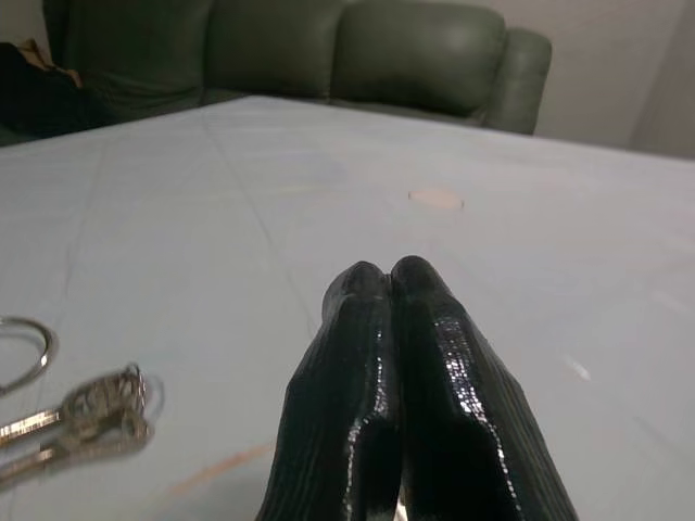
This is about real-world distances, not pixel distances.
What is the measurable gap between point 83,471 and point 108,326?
2.87 inches

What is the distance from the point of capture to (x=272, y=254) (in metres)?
0.26

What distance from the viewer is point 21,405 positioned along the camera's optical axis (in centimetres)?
14.7

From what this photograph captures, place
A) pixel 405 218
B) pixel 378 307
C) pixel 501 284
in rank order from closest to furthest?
pixel 378 307 → pixel 501 284 → pixel 405 218

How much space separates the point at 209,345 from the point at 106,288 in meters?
0.07

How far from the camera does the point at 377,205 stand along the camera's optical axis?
0.35 m

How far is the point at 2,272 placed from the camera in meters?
0.22

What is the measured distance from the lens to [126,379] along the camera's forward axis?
157 millimetres

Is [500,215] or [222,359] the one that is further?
[500,215]

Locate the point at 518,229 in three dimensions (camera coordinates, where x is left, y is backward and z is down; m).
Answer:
(-0.133, -0.341, -0.018)

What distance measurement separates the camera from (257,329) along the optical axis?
19.6 cm

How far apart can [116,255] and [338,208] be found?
15.8 centimetres

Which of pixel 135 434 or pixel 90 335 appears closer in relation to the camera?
pixel 135 434

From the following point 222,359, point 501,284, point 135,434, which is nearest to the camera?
point 135,434

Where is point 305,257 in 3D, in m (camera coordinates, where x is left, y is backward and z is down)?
(0.025, -0.262, 0.003)

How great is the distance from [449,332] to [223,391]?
11.9 centimetres

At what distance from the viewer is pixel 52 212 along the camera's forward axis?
282 mm

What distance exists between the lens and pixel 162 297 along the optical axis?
0.21 metres

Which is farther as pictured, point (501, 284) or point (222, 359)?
point (501, 284)

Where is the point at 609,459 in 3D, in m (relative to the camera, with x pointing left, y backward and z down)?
(-0.091, -0.152, 0.072)

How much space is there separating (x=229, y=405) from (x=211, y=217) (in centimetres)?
17.1

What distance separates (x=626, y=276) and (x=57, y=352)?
1.043 feet

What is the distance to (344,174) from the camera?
0.42 metres
